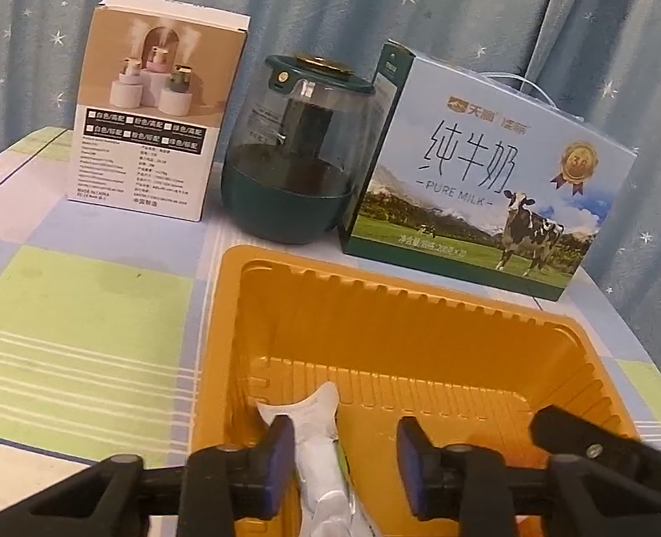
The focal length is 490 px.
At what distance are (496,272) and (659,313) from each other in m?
0.472

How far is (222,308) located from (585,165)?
0.404 meters

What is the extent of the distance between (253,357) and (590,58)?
25.03 inches

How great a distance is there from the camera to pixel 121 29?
0.343 meters

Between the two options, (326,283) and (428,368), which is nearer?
(326,283)

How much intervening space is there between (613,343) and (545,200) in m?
0.198

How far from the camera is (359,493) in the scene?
0.834 feet

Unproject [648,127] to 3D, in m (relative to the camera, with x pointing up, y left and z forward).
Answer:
(0.228, -0.483, 0.609)

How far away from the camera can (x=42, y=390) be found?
24.3 centimetres

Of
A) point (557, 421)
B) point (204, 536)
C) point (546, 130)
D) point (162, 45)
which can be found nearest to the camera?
point (204, 536)

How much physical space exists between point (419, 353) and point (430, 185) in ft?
0.612

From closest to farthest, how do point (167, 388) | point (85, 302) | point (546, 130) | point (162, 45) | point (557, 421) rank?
point (557, 421) → point (167, 388) → point (85, 302) → point (162, 45) → point (546, 130)

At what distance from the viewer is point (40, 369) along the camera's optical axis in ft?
0.834

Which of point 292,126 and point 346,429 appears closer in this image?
point 346,429

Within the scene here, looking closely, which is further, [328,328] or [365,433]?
[328,328]

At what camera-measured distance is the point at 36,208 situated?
1.268 ft

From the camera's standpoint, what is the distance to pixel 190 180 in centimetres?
42.6

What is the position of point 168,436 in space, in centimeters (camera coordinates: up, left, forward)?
(-9.3, 9.2, 25.1)

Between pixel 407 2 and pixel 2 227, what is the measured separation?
2.050 ft

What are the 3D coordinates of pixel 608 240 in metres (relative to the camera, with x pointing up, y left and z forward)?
(0.053, -0.451, 0.701)

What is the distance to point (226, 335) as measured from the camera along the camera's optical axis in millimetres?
235

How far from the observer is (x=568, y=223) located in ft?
1.600

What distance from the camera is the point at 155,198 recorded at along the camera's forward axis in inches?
16.89
